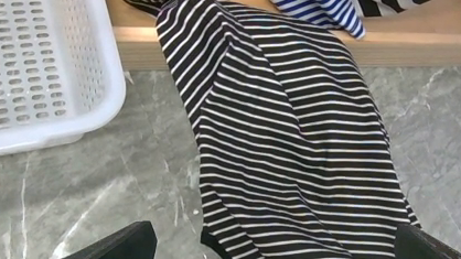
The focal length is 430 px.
1. Lateral offset, tool tip to the white basket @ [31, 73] in inches? Return JSON. Use signs: + is right.
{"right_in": -9.6}
2. What distance is the white basket from the camera at in inches? Return JSON.
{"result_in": 15.9}
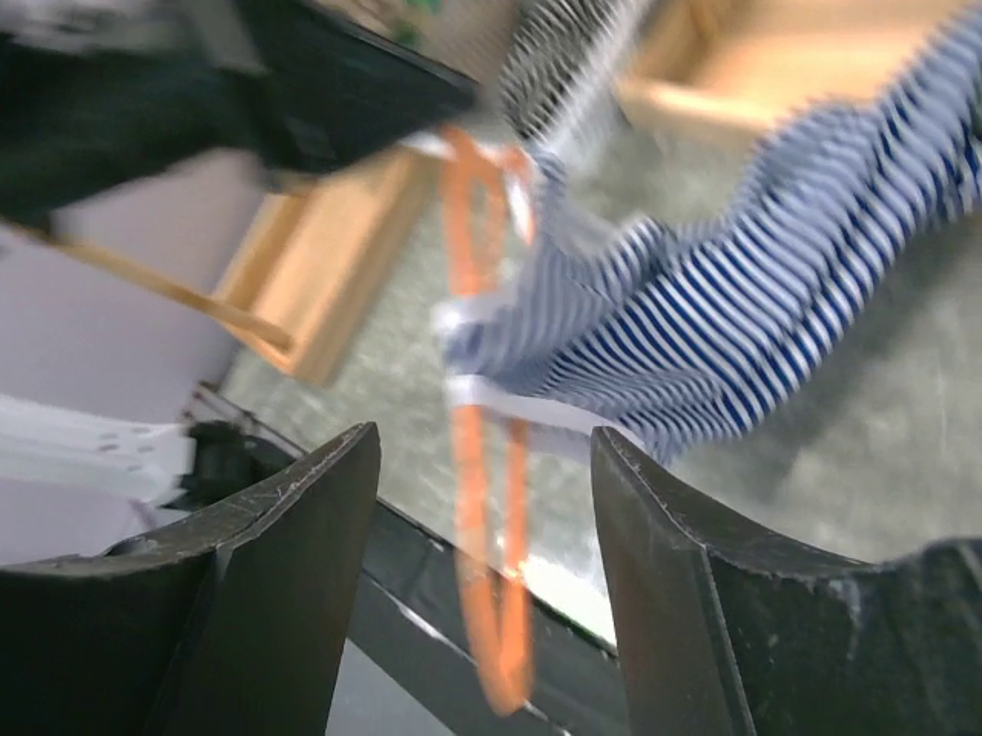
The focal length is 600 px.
3. Lateral offset, tool tip to the striped cloth @ [669, 338] in inches? Return JSON. Positive means right.
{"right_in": 4.2}
4. What distance is the striped cloth @ [669, 338] from the camera at in inches? Return JSON.
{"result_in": 14.7}
